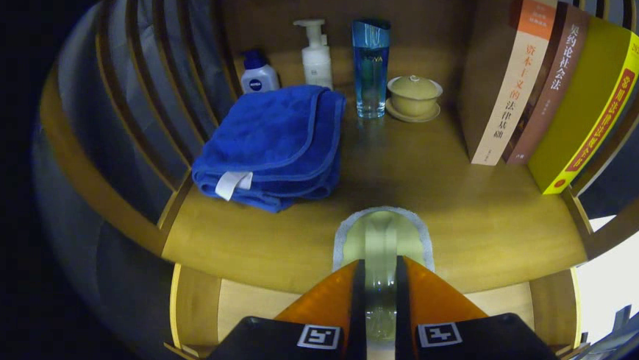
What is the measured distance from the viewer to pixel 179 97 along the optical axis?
280 millimetres

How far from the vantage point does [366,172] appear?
0.294 meters

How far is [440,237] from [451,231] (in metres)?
0.014

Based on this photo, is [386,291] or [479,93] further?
[479,93]

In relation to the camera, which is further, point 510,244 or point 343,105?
point 343,105

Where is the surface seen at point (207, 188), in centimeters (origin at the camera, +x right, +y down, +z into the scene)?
(-14.3, 1.4, 28.2)

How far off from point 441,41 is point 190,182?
45.3 centimetres

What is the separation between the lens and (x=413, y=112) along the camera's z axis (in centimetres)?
32.0

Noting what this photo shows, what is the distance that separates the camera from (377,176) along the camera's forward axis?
0.287m

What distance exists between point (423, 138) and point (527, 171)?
166mm

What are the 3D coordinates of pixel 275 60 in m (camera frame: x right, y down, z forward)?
(-0.089, -0.233, 0.367)

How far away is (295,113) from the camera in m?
0.263

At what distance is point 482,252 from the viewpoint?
7.52 inches

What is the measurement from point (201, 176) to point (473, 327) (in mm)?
300

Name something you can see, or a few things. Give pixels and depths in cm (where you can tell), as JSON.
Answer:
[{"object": "white pump bottle", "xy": [316, 55], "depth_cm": 31.8}, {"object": "folded blue towel", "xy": [271, 147], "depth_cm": 25.9}, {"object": "slatted side rail", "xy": [635, 107]}, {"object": "saucer", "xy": [413, 119], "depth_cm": 33.0}, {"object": "wooden bench", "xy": [459, 217], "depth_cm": 22.5}, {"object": "tall blue glass bottle", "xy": [370, 70]}]

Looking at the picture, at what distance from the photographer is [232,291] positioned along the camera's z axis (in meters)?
0.333

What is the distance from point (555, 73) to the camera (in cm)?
13.1

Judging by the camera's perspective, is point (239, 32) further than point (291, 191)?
Yes
